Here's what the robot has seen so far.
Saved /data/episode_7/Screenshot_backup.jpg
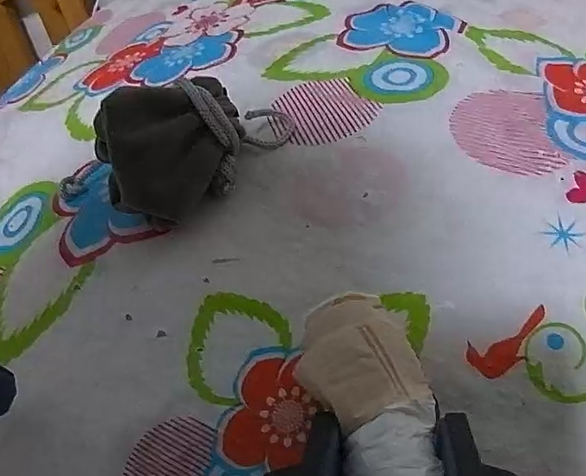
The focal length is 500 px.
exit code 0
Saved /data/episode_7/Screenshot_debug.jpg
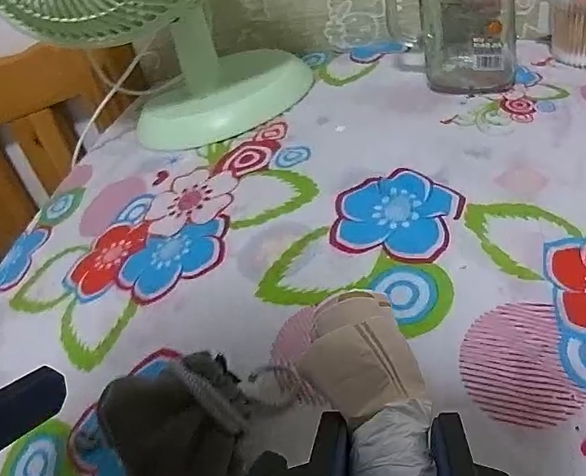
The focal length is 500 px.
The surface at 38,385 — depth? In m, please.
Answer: 0.158
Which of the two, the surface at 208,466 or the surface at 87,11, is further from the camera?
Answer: surface at 87,11
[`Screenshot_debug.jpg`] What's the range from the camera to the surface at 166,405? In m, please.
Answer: 0.170
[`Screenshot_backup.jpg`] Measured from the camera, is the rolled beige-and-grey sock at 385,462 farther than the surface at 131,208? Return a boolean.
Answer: False
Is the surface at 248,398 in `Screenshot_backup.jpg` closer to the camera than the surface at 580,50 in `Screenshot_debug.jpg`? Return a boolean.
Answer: True
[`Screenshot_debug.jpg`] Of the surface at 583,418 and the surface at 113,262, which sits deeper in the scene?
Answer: surface at 113,262
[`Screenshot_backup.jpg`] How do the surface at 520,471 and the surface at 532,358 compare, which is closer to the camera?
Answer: surface at 520,471
